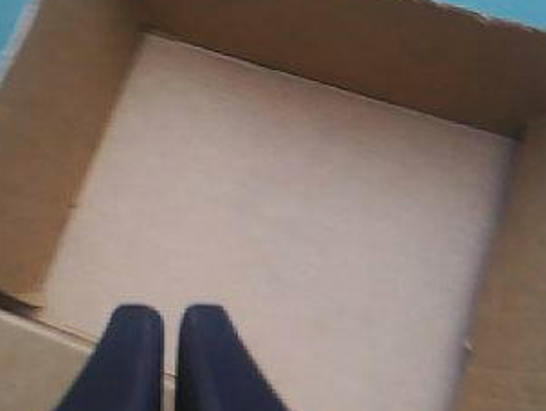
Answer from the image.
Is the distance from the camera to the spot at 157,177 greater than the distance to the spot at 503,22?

yes

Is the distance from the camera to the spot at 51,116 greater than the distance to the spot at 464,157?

no

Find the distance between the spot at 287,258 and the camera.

46.3 centimetres

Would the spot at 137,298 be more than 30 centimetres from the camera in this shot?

yes

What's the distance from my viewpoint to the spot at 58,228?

45.7 centimetres

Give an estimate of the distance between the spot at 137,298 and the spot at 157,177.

6.7 centimetres

